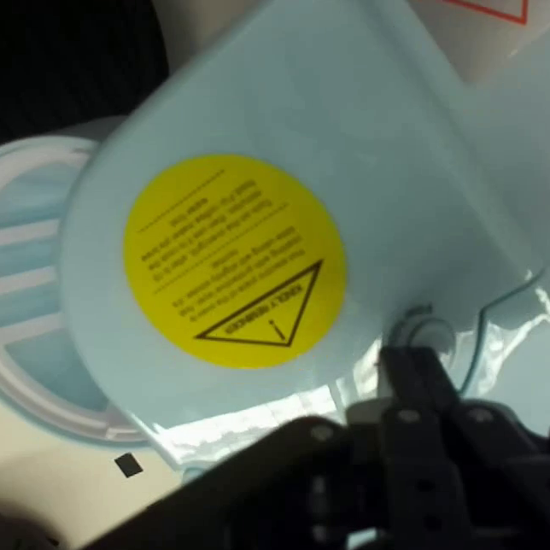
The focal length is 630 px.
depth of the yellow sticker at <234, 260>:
18 centimeters
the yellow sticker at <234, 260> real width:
6 centimeters
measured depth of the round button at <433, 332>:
17 centimeters
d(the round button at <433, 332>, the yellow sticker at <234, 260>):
6 centimeters
